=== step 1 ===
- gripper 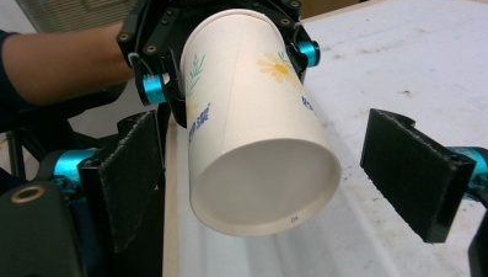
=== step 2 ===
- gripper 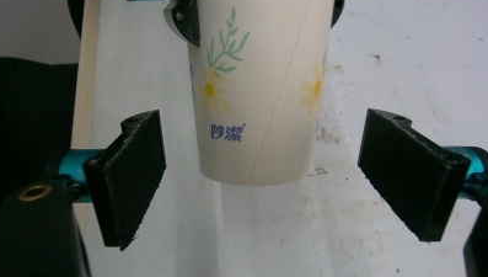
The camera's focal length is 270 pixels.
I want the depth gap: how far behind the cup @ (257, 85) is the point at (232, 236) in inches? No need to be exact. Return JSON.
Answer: {"value_in": 3}
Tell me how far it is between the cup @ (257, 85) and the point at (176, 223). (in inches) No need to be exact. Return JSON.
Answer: {"value_in": 5}
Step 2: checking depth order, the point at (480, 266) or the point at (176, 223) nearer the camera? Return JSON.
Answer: {"value": "point at (480, 266)"}
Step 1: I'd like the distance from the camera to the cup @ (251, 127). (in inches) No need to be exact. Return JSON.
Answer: {"value_in": 3}
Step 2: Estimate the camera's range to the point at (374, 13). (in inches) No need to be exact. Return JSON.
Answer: {"value_in": 12}
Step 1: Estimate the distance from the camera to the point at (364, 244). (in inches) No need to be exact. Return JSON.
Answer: {"value_in": 7}
